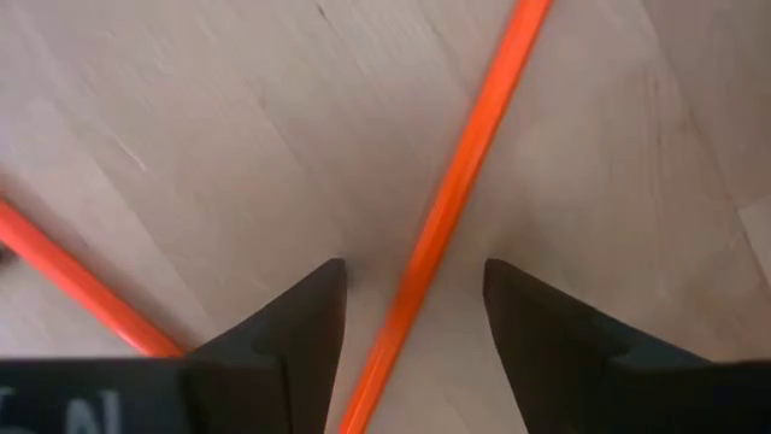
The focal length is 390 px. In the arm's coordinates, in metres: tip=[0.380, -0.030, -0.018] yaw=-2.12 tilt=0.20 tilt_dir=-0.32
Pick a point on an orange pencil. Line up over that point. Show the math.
Orange pencil: at (25, 240)
Where the gripper would land: (422, 282)
Error right in the picture ≈ -0.104 m
Error up in the picture ≈ 0.013 m
Picture right, in the arm's axes = (cos(yaw), sin(yaw)) = (cos(-2.12), sin(-2.12)) = (-0.522, -0.853)
Picture up, in the arm's axes = (-sin(yaw), cos(yaw)) = (0.853, -0.522)
Move = error right × picture right + error up × picture up = -0.104 × (-0.522, -0.853) + 0.013 × (0.853, -0.522) = (0.065, 0.082) m
Target = tip + move = (0.380, -0.030) + (0.065, 0.082) = (0.445, 0.052) m
Distance to move = √(0.065² + 0.082²) = 0.105 m
Lined up to begin with (within 0.02 m)? 0.105 ≥ 0.02, so no
